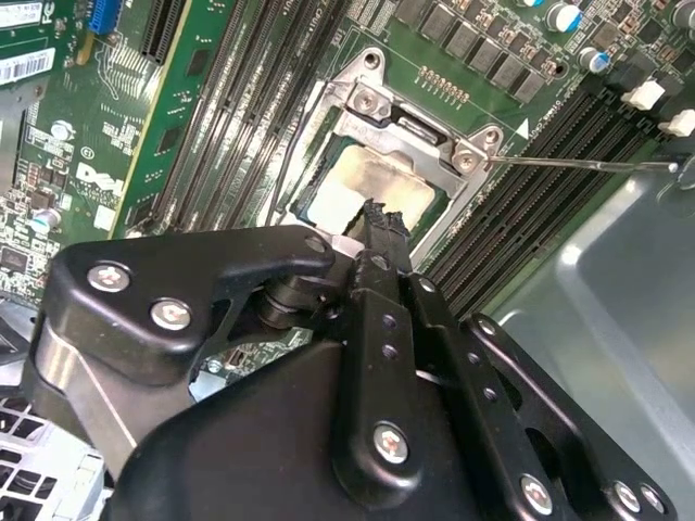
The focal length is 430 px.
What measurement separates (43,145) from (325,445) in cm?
17.7

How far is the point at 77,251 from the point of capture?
0.231 feet

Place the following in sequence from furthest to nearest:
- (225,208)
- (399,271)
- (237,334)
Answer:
1. (225,208)
2. (399,271)
3. (237,334)

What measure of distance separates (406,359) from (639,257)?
5.31 inches

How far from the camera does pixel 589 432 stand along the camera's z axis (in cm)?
9.2

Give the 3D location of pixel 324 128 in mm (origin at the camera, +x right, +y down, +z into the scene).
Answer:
(-8, -50, 167)

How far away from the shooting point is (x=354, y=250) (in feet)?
0.438

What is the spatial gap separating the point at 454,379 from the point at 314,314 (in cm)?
4.1

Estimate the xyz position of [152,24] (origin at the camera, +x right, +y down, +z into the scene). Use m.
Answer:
(-0.064, -0.078, 0.142)

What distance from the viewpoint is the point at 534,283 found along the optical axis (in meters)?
0.207

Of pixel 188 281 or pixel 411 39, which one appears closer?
pixel 188 281

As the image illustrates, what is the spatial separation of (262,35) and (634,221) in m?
0.164

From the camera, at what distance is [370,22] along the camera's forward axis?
14.8 centimetres

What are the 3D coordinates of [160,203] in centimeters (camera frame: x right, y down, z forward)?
(-7.8, -2.3, 18.2)

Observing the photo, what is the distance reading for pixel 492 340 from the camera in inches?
4.46

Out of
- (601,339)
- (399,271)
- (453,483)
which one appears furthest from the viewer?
(601,339)

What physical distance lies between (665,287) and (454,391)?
0.383 feet

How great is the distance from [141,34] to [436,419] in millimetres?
157

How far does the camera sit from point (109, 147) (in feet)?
0.568

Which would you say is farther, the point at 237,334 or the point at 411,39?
the point at 411,39

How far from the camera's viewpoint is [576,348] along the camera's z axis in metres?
0.172

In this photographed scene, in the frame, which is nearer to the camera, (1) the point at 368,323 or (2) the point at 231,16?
(1) the point at 368,323

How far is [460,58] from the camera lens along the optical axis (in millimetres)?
151
